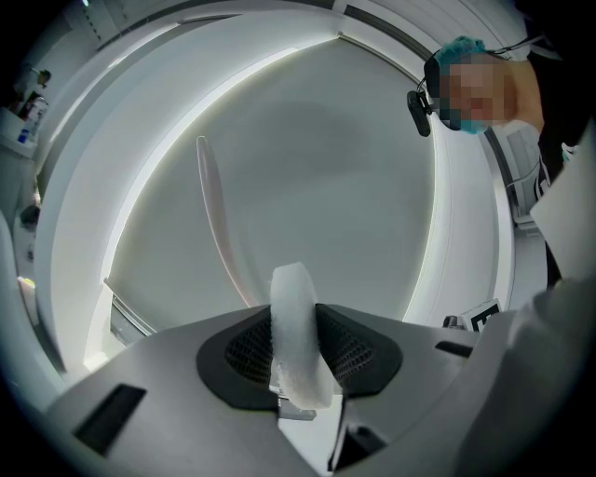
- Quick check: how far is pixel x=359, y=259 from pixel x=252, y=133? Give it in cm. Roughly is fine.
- That's roughly 39 cm.
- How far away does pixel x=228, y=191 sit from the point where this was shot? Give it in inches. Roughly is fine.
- Close to 10 in.
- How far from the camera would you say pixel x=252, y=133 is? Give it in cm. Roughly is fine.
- I'd say 28 cm.
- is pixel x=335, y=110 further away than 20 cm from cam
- yes
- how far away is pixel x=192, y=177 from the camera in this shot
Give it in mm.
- Depth: 250 mm.
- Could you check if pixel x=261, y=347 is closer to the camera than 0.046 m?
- no
